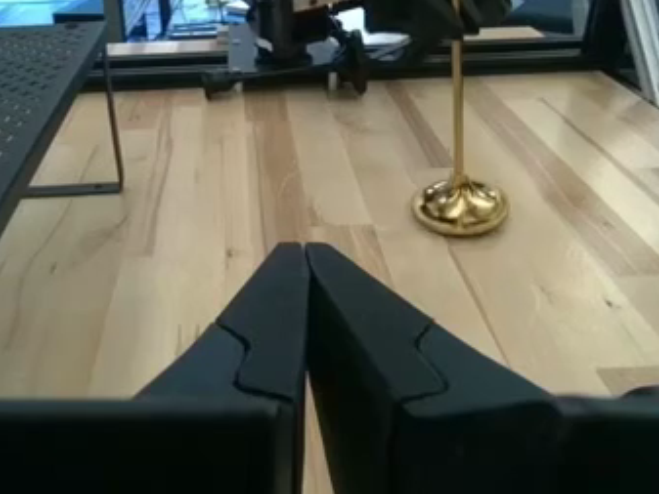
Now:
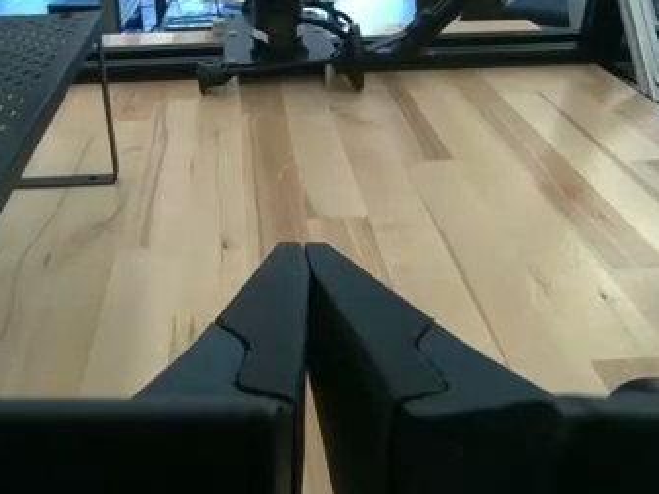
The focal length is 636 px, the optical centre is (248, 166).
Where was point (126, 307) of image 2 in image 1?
[131, 316]
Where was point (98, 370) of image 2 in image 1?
[103, 376]
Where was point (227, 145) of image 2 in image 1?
[232, 153]
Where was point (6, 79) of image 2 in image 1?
[13, 89]
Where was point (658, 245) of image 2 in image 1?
out of view
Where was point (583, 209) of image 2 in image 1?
[587, 217]
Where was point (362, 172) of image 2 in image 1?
[366, 180]
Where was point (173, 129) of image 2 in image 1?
[177, 138]
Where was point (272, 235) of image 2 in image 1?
[275, 240]
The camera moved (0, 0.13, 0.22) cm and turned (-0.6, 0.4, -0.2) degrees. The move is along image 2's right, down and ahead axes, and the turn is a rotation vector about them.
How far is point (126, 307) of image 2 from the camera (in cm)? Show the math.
In image 1: (131, 316)
Lens distortion: small
Corrected for the turn = (131, 316) rotated by (0.6, -0.4, 0.2) degrees = (126, 309)
Parallax in y = 309 − 307 = 2 px, too small to triangulate
Depth ≈ 38.3 cm
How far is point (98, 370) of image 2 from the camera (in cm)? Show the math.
In image 1: (103, 376)
Lens distortion: small
Corrected for the turn = (103, 376) rotated by (0.6, -0.4, 0.2) degrees = (98, 368)
Parallax in y = 368 − 370 = -2 px, too small to triangulate
Depth ≈ 33.8 cm
